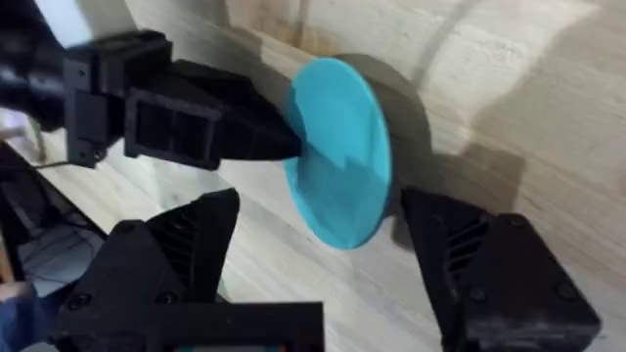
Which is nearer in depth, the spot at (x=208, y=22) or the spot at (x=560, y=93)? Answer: the spot at (x=560, y=93)
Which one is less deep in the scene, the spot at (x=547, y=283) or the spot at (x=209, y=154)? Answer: the spot at (x=547, y=283)
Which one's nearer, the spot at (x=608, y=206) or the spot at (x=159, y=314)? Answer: the spot at (x=159, y=314)
